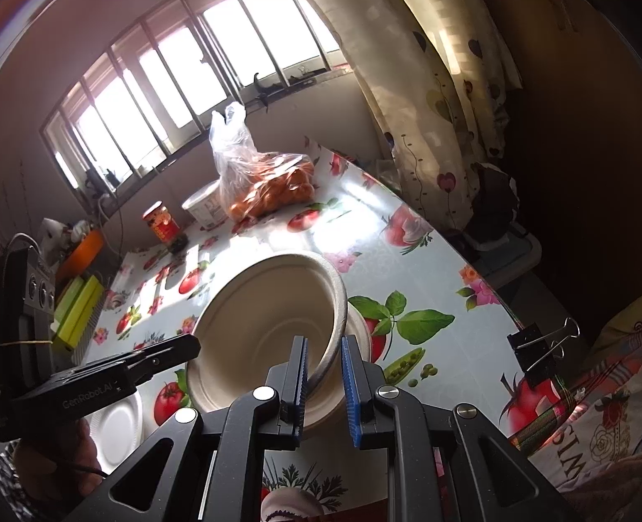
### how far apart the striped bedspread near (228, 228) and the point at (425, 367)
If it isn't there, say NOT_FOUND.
NOT_FOUND

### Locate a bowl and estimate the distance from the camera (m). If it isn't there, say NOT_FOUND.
(272, 327), 0.201 m

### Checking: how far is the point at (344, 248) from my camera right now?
0.334 m.

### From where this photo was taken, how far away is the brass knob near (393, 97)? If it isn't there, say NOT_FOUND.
NOT_FOUND

